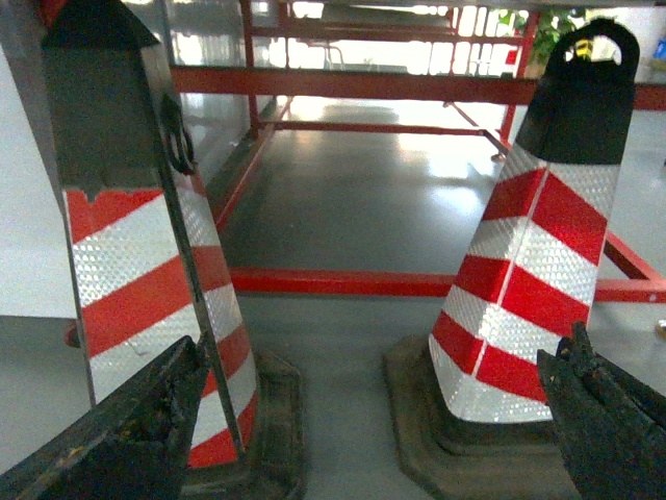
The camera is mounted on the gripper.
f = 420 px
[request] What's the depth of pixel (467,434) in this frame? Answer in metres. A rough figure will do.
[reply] 0.67
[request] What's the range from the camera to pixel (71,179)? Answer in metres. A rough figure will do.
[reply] 0.40
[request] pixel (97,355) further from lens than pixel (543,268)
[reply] No
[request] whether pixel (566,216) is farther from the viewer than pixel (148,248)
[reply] Yes
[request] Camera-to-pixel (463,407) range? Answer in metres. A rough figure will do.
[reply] 0.65
